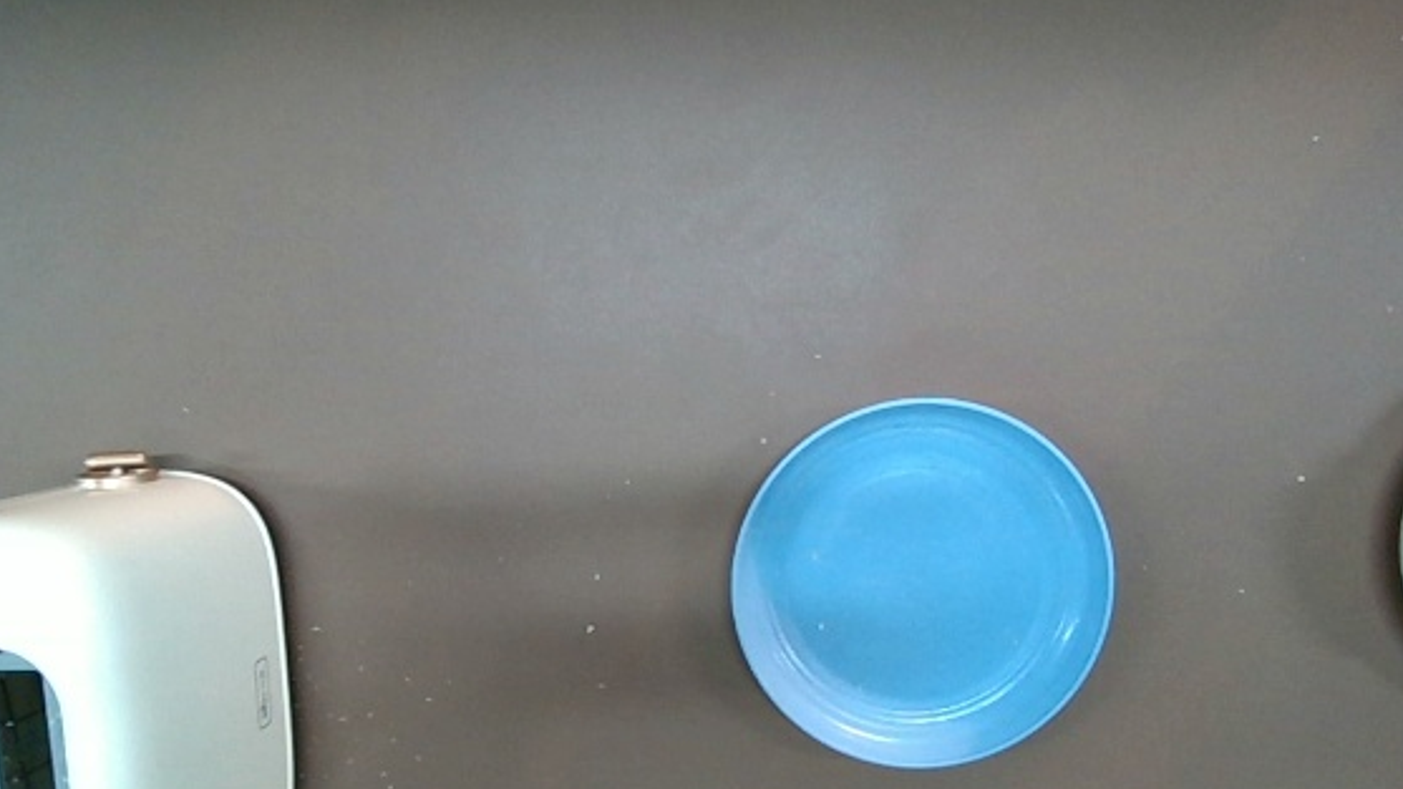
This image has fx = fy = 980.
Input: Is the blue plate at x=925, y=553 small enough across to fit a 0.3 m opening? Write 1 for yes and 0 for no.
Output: 1
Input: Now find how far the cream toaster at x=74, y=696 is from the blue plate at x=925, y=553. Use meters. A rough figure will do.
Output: Approximately 0.40 m.
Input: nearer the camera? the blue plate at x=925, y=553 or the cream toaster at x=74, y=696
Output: The cream toaster.
